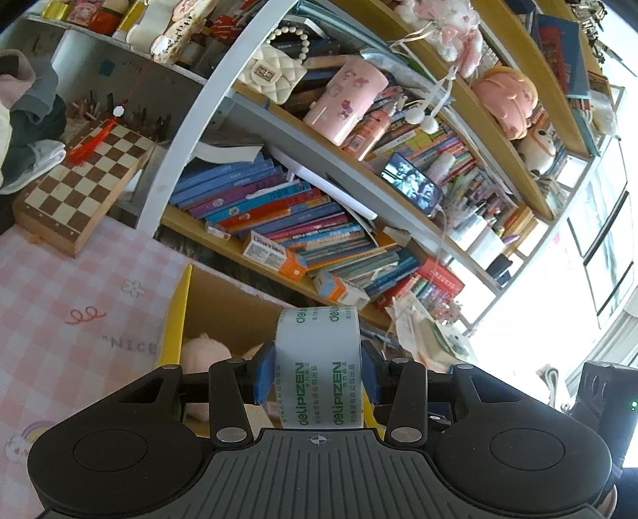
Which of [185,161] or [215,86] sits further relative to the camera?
[185,161]

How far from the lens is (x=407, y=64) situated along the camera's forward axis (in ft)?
1.438

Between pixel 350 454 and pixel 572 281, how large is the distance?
2072mm

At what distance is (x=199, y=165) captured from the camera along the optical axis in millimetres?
551

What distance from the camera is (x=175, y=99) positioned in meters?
0.597

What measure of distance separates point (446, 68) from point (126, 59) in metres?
0.780

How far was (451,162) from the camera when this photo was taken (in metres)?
0.605

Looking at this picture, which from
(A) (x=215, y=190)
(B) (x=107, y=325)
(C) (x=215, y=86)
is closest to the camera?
(B) (x=107, y=325)

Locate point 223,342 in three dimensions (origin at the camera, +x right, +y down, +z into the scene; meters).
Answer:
(-0.134, 0.094, 0.394)

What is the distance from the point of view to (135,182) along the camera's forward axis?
504 mm

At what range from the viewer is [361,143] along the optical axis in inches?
20.61

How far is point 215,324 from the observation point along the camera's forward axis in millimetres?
378

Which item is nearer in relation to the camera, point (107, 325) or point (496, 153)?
point (107, 325)

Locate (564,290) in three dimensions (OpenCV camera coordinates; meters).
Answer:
(1.530, 0.093, 1.403)

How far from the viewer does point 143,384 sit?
0.255 feet

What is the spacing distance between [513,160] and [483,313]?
474mm

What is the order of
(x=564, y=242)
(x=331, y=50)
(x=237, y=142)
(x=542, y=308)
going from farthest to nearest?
(x=542, y=308), (x=564, y=242), (x=237, y=142), (x=331, y=50)

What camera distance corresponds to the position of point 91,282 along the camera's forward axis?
1.075 ft

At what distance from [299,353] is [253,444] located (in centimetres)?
7.4

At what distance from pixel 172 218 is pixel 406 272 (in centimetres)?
59.0

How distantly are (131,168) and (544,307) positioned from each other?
199.7 centimetres

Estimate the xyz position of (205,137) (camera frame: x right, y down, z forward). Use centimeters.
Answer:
(-22.7, -27.4, 51.8)

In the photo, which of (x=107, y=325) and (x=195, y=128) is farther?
(x=195, y=128)
